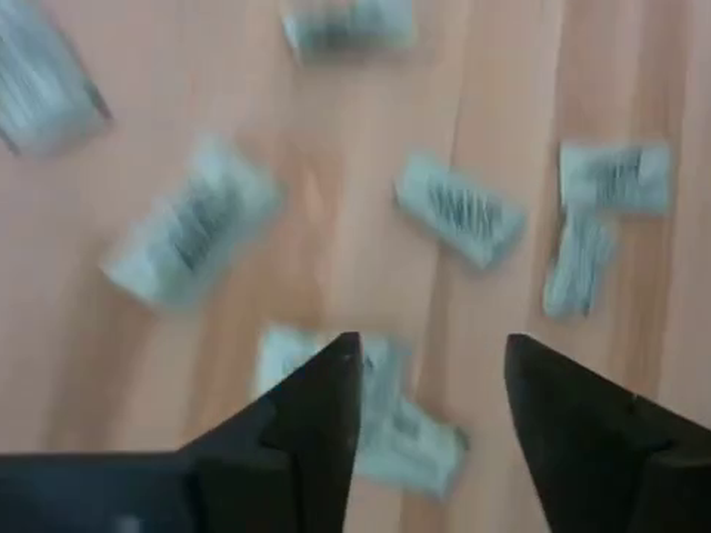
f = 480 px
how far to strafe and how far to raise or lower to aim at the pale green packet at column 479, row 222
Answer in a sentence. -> In its own frame, the gripper should go toward the pale green packet at column 479, row 222 by 2.6 centimetres right and 0.6 centimetres up.
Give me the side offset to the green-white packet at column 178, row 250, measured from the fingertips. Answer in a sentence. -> For the fingers to line up with the green-white packet at column 178, row 250, the hand should shift 8.6 centimetres left.
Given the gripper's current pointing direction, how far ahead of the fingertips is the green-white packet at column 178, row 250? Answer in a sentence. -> Measured along the approach axis, the fingertips are short of the green-white packet at column 178, row 250 by 6.5 centimetres.
